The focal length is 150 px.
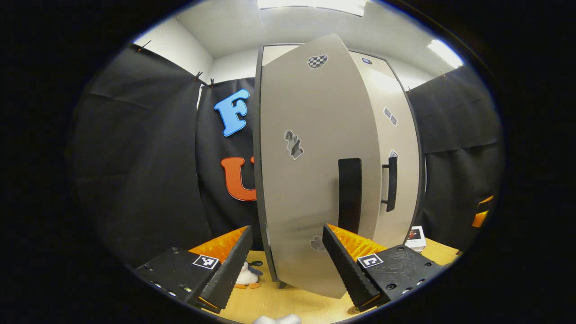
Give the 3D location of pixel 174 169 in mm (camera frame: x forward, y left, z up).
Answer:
(657, 664, -37)

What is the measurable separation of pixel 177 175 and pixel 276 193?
72.4 cm

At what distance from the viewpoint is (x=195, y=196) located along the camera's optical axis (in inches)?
31.68

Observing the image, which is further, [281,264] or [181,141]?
[181,141]

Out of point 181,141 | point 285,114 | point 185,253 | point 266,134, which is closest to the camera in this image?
point 185,253

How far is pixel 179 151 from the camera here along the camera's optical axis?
70.7 centimetres

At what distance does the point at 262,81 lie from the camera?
35.1cm

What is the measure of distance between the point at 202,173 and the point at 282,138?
2.801 ft

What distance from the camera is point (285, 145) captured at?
304 millimetres

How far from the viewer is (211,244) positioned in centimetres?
9.1

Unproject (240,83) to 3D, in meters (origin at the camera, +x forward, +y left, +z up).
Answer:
(0.928, 0.365, 0.725)

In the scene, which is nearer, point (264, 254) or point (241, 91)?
point (264, 254)

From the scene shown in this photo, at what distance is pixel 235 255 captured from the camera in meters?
0.086

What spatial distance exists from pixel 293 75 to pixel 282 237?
0.453 m

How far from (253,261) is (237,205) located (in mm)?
463

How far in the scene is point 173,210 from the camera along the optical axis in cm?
60.2

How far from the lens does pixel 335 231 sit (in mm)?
127

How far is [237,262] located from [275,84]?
399 mm

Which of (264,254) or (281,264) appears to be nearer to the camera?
(281,264)

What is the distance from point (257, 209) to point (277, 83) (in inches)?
34.96

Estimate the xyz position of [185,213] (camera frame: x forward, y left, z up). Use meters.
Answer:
(0.680, 0.635, -0.354)

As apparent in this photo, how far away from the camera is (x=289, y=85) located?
0.291m

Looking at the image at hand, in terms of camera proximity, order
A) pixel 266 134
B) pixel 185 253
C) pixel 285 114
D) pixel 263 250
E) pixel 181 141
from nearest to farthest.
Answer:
pixel 185 253 → pixel 285 114 → pixel 266 134 → pixel 181 141 → pixel 263 250
